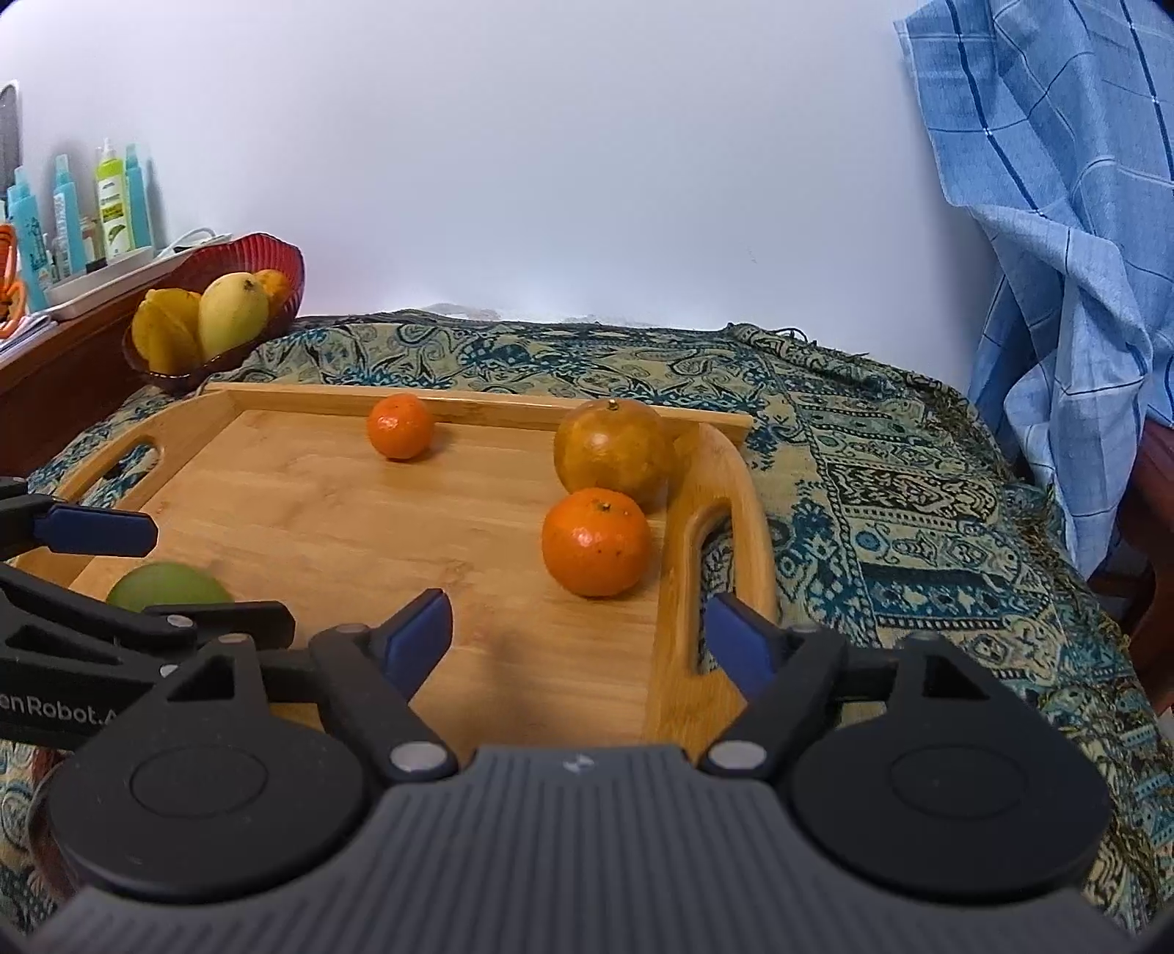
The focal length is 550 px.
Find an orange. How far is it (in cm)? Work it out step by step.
Pixel: (596, 538)
Endpoints: (541, 542), (651, 542)
Size in pixels = 651 − 541 = 110 px
Actual size ≈ 4.1 cm
Distance from the camera = focal length × actual size / size in pixels = 550 × 4.1 / 110 = 20.5 cm
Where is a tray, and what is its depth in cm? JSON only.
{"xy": [266, 488], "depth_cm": 26.5}
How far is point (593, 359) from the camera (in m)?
0.44
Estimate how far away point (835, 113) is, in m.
0.44
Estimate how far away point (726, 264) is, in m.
0.55
